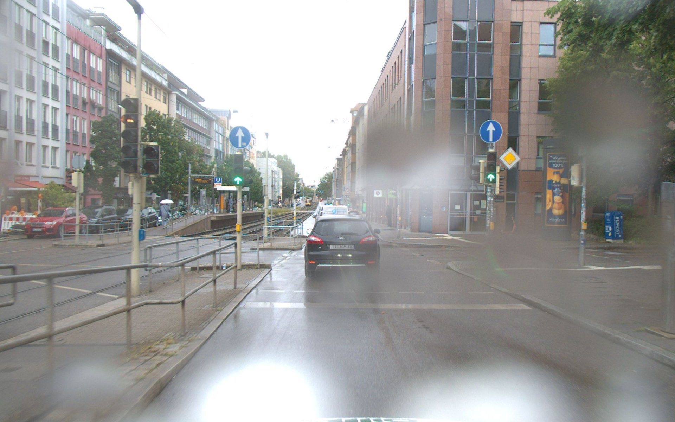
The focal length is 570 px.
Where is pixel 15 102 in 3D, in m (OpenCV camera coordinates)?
(-21.84, -6.65, 37.84)

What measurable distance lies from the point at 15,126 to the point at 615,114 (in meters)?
36.3

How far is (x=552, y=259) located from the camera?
18.1m

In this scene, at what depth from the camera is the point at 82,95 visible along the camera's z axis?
49.5 meters

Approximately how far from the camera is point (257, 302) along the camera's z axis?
976cm

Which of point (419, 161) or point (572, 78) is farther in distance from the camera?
point (419, 161)

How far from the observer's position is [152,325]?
7.85 m

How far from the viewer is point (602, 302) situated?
9.26 m

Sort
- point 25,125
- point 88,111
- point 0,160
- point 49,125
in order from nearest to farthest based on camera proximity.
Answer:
point 0,160, point 25,125, point 49,125, point 88,111

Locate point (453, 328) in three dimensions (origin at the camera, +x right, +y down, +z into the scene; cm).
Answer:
(151, 157, 772)

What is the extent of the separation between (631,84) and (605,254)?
1161 cm

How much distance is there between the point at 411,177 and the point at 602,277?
84.0 ft

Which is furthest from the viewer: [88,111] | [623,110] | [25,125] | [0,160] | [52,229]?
[88,111]

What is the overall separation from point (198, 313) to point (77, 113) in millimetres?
45781

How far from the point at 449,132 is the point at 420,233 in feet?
20.3

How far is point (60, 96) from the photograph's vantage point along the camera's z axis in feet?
147

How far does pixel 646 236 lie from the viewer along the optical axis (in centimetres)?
2485

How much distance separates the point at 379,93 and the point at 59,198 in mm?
33274

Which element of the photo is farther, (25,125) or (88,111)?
(88,111)

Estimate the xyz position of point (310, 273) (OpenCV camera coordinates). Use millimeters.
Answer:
(-726, 1422, 12811)

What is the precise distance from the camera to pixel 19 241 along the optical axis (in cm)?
3028

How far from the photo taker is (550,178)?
91.9 feet

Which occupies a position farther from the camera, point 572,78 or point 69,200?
point 69,200
